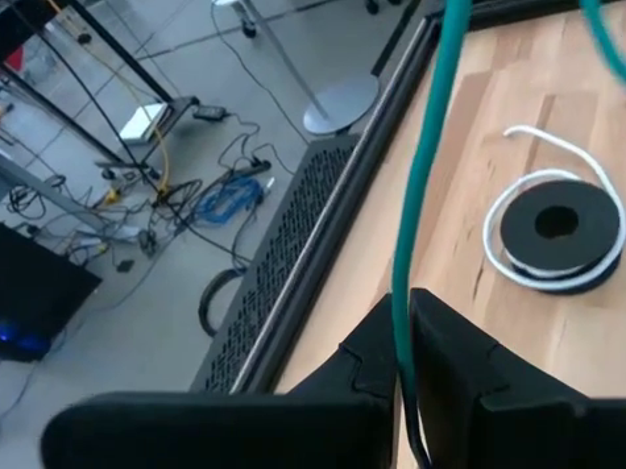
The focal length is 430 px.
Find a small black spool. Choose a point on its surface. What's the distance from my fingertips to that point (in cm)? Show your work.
Where the fingertips would meet: pixel (410, 310), depth ≈ 11.0 cm
Small black spool: pixel (559, 227), depth ≈ 26.5 cm
Ahead = object depth − fingertip depth = 26.5 − 11.0 = 15.5 cm
Right of the fingertips ≈ 10.7 cm
Down from the fingertips ≈ -2.4 cm
Total distance = √(ahead² + right² + down²) = √(15.5² + 10.7² + (-2.4)²) = 19.0 cm
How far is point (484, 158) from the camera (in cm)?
36.0
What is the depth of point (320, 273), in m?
0.36
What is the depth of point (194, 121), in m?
2.63
